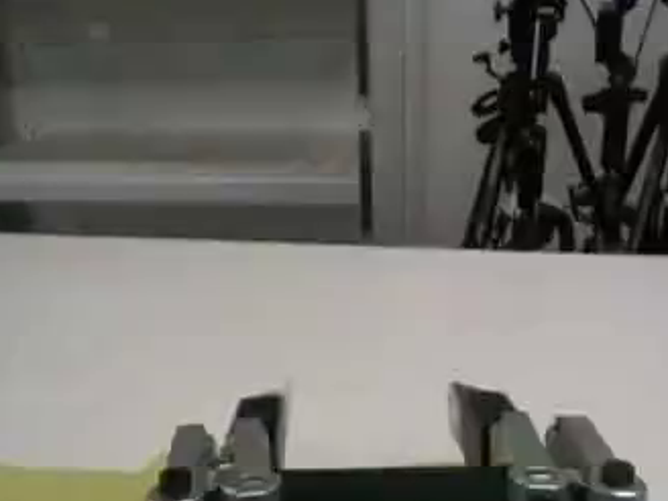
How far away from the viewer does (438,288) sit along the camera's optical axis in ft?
1.742

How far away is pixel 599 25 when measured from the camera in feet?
3.483

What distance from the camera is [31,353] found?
0.461m

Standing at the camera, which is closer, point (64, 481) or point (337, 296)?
point (64, 481)

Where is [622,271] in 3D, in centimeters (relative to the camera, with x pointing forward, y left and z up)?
(54.2, -23.6, -1.8)

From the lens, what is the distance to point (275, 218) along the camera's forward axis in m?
1.484

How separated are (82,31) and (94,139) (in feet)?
0.756

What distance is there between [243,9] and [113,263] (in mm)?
925

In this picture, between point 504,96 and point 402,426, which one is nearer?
point 402,426

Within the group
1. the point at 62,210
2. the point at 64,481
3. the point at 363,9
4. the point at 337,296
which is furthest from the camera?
the point at 62,210

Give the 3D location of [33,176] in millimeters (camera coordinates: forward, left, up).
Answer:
(1243, 544, 133)

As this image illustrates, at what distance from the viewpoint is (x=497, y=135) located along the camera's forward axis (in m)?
1.128

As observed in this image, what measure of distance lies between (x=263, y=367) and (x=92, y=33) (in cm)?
127.2

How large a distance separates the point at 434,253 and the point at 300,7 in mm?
925

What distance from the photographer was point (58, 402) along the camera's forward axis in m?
0.402

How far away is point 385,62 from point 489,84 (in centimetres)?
27.3

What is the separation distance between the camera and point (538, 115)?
3.365ft

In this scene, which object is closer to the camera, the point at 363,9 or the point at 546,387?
the point at 546,387

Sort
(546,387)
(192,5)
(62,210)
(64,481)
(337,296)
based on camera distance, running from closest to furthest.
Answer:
(64,481)
(546,387)
(337,296)
(192,5)
(62,210)

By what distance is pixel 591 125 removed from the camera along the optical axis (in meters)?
1.334

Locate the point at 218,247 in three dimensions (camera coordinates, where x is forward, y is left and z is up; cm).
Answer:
(64.2, 10.8, 0.2)

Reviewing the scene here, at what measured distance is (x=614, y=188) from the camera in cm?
113.4

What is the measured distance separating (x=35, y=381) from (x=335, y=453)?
0.674 feet
